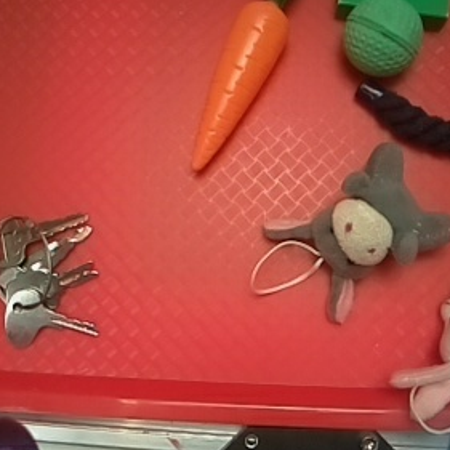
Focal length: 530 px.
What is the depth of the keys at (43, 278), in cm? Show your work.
Real size: about 6.1 cm
Endpoints: (42, 222), (45, 329)
Apparent size = sqrt((45 - 42)^2 + (329 - 222)^2) = 107 px
Depth = focal length * real size / apparent size = 530 * 6.1 / 107 = 30.2 cm
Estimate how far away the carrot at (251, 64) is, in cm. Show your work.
Real size: about 3.1 cm
Endpoints: (223, 49), (271, 74)
Apparent size = sqrt((271 - 223)^2 + (74 - 49)^2) = 54 px
Depth = focal length * real size / apparent size = 530 * 3.1 / 54 = 30.4 cm
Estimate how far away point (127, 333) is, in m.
0.29
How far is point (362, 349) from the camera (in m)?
0.29
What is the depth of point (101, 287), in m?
0.30
